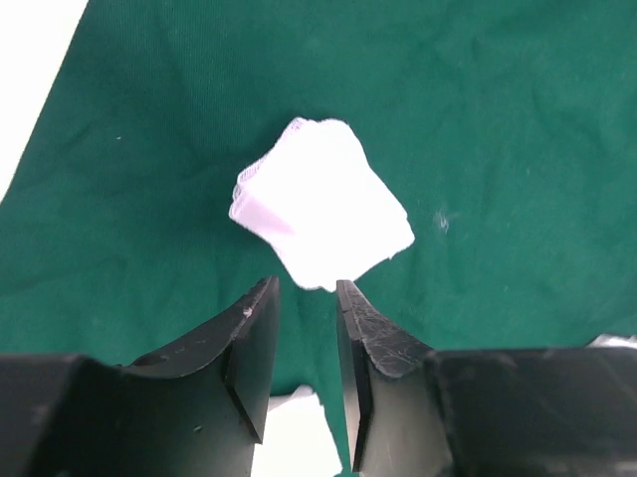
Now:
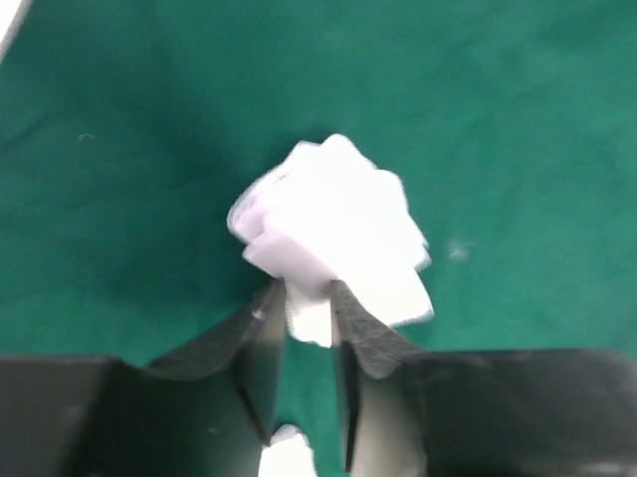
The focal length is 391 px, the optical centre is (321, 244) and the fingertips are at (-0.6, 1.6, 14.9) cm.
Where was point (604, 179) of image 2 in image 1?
[584, 151]
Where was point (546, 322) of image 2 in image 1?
[545, 289]
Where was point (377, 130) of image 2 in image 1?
[360, 118]
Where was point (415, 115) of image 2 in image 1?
[394, 103]
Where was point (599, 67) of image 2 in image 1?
[560, 50]
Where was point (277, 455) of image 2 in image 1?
[291, 415]
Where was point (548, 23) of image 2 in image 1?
[505, 16]
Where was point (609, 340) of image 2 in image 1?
[614, 309]
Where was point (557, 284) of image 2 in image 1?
[551, 253]
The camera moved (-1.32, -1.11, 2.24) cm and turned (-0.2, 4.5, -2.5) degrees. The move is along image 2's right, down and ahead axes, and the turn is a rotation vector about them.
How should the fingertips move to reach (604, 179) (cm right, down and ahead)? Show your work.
In image 1: (584, 151)
Lens distortion: small
With the camera's turn undone = (584, 151) rotated by (0.2, -4.5, 2.5) degrees = (545, 164)
Disparity in x = 545 − 604 = -59 px
Pixels from centre = 545 − 321 = 224 px
Depth = (focal length × move right − pixels from centre × move ahead) / disparity = (391 × (-1.32) − 224 × 2.24) / (-59) = (-516.12 − 501.76) / (-59) = -1017.88 / (-59) = 17.3 cm
Right of the camera ≈ 12.7 cm
Down from the camera ≈ -2.9 cm
From the fingertips = (right, down, depth) − fingertips = (12.7, -2.9, 17.3) − (-0.6, 1.6, 14.9) = (13.3, -4.5, 2.4) cm
Is that point where the fingertips would close? no
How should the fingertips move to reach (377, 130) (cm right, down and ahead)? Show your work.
In image 1: (360, 118)
Lens distortion: small
With the camera's turn undone = (360, 118) rotated by (0.2, -4.5, 2.5) degrees = (335, 118)
Disparity in x = 335 − 377 = -42 px
Pixels from centre = 335 − 321 = 14 px
Depth = (focal length × move right − pixels from centre × move ahead) / disparity = (391 × (-1.32) − 14 × 2.24) / (-42) = (-516.12 − 31.36) / (-42) = -547.48 / (-42) = 13.0 cm
Right of the camera = (x − centre x) × depth / focal length = (377 − 321) × 13.0 / 391 = 1.9 cm
Down from the camera = (y − centre y) × depth / focal length = (130 − 244) × 13.0 / 391 = -3.8 cm
From the fingertips = (right, down, depth) − fingertips = (1.9, -3.8, 13.0) − (-0.6, 1.6, 14.9) = (2.5, -5.4, -1.9) cm
Is that point where the fingertips would close? no
